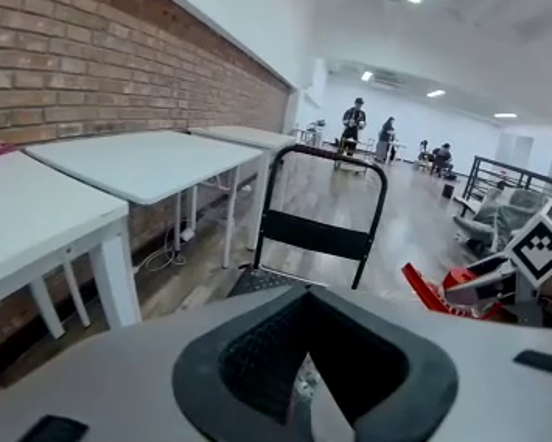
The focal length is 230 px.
Query: Which of the point at [485, 139] or the point at [179, 238] is the shorter distance from the camera?
Result: point at [179, 238]
Query: Range to the point at [173, 293], in meters? Number only.
Result: 1.20
Query: Report the point-to-point distance between the point at [353, 10] and the point at [485, 139]. Use meters. Number only.
Result: 3.87
Query: Work out how far the point at [317, 187] is from the camera's viewpoint. Use meters. Number only.
Result: 3.30
